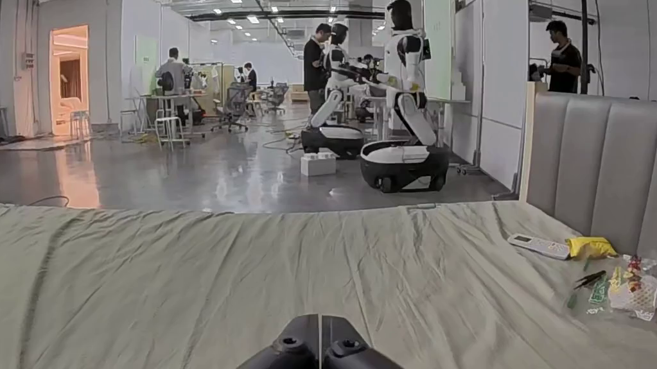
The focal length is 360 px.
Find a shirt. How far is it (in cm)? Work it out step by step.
Location: (312, 76)
Edges: (316, 41), (316, 90)
Span in pixels = 90 - 41 = 49 px
Real span: about 63.2 cm
Distance from the camera = focal length * real span / span in pixels = 360 * 63.2 / 49 = 464.3 cm
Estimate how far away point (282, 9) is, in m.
7.211
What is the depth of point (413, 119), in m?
2.900
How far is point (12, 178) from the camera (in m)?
3.347
